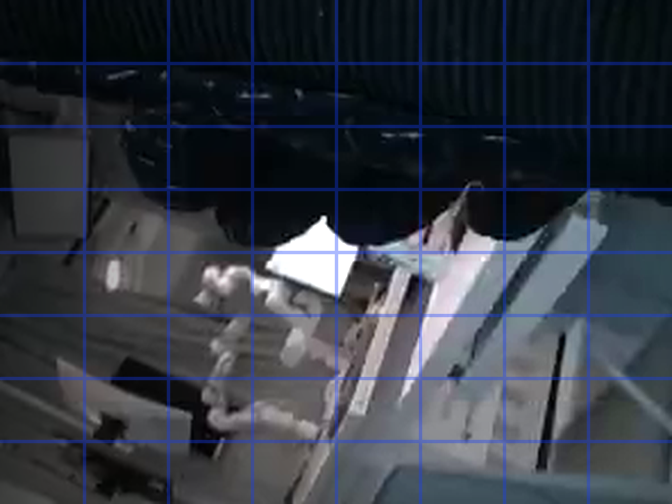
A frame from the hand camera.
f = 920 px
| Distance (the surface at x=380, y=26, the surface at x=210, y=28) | 1.5 cm. |
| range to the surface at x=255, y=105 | 8.6 cm. |
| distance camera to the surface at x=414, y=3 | 7.7 cm. |
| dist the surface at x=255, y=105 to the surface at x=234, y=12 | 0.9 cm. |
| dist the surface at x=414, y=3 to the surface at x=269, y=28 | 1.3 cm. |
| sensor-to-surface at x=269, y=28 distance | 8.1 cm. |
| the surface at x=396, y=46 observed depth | 7.8 cm. |
